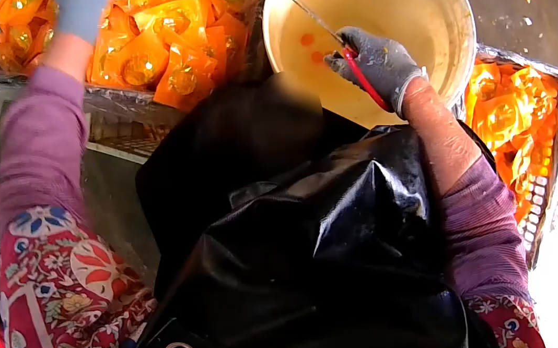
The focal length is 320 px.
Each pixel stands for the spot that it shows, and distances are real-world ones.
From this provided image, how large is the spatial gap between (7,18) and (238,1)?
1.235 ft

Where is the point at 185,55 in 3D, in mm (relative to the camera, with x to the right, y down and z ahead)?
(-140, -176, 447)

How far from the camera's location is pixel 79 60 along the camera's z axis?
10.81 inches

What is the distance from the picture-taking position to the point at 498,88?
0.530 m

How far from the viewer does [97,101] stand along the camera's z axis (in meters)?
0.400

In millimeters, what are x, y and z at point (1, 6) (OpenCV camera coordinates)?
(-418, -240, 299)

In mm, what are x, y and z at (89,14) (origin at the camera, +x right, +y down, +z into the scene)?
(-199, -164, 266)

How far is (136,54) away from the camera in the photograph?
419 mm

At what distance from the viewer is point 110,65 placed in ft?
1.353

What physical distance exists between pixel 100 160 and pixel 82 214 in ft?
2.176

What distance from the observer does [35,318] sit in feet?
0.423

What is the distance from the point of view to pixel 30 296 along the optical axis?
5.45 inches

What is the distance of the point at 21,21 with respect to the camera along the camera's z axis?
305mm

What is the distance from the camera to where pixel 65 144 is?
0.261 meters
